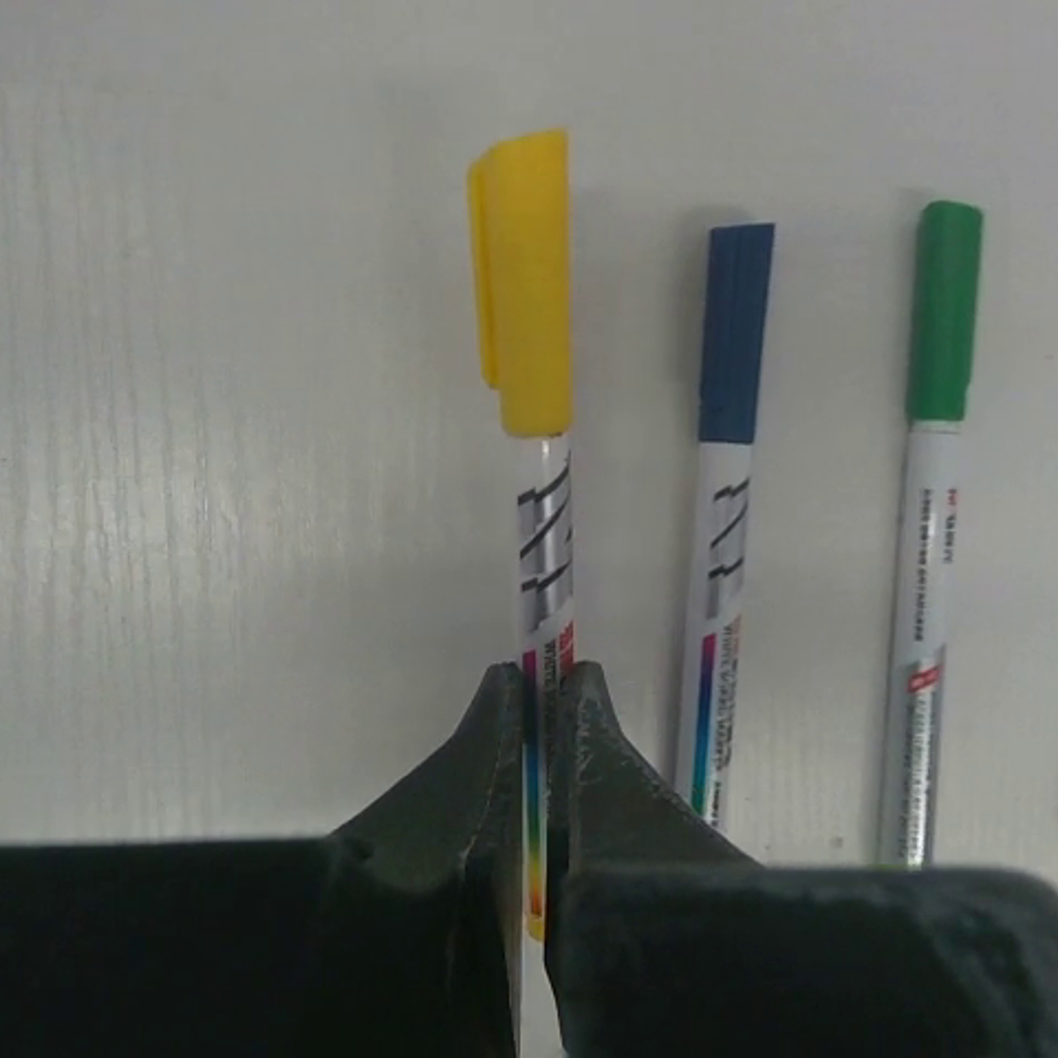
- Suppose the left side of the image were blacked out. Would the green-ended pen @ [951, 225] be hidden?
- No.
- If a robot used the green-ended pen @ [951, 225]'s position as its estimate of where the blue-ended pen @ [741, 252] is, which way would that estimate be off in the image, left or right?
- Right.
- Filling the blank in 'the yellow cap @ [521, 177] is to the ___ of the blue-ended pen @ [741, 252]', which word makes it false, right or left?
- Right.
